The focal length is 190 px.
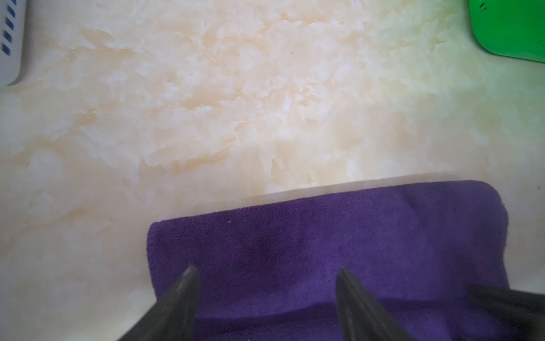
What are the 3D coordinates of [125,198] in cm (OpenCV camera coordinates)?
(-11.2, 2.1, 15.3)

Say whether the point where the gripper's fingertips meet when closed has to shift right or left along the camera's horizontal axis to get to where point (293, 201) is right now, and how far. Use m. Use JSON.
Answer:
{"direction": "right", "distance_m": 0.024}

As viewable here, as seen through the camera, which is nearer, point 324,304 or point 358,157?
point 324,304

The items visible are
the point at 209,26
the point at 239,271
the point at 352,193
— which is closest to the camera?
the point at 239,271

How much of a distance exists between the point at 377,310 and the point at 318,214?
0.294ft

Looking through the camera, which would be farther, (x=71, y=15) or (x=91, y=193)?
(x=71, y=15)

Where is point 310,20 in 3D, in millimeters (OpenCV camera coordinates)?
(49, -148, 202)

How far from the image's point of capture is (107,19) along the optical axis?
0.575 ft

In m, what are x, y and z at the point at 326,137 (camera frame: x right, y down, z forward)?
(0.059, -0.029, 0.182)

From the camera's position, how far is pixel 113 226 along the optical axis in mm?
149

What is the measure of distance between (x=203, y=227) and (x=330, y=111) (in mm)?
151

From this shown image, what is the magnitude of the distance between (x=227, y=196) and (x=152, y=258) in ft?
0.21

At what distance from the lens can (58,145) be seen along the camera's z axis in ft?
0.50

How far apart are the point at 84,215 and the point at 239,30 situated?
8.01 inches

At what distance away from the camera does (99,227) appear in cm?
14.8

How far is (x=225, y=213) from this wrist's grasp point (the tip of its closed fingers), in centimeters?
6.2

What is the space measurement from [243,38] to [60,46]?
0.16m

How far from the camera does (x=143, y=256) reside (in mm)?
148

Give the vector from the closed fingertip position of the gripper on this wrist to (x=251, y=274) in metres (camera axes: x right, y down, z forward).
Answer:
(-0.009, 0.017, 0.040)

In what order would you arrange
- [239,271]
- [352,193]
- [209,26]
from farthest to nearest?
[209,26] → [352,193] → [239,271]

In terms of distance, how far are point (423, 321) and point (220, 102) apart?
228 mm

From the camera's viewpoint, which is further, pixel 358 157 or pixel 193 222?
pixel 358 157

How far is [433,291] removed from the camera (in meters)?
0.15

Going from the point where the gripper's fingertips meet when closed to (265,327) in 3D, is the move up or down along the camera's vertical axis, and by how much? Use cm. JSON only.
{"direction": "down", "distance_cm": 4.8}

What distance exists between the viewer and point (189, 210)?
0.16 m

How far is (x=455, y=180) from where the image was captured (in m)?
0.19

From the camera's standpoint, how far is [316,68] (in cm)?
19.3
